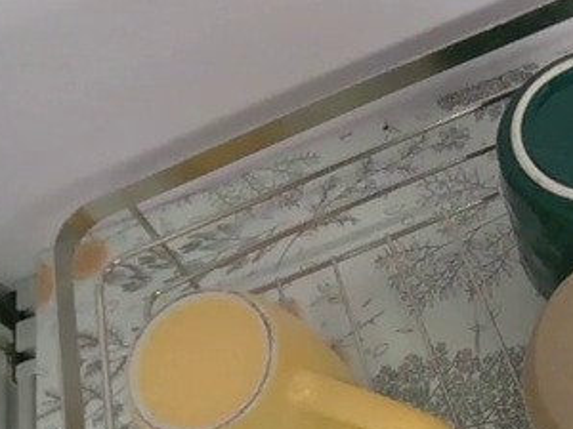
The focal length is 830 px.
If I'm looking through this camera, how far away is point [478, 161]? Roughly is fine. Reply in plain English.

It's roughly 444 mm from the lens.

If I'm looking through this camera, how far away is point [115, 279]? Roughly is fine. Reply in plain English.

It's roughly 494 mm from the lens.

If I'm looking through this camera, how far away is point [430, 138]? Roughly is fine. Reply in plain English.

It's roughly 464 mm from the lens.

If I'm looking through this camera, how far away is point [461, 359]? Roughly is fine. Reply in plain English.

It's roughly 387 mm from the lens.

